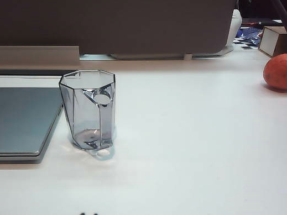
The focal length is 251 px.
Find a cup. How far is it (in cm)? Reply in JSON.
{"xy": [88, 110], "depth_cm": 32.9}
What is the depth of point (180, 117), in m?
0.46
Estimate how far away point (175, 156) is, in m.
0.36
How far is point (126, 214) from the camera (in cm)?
27.8
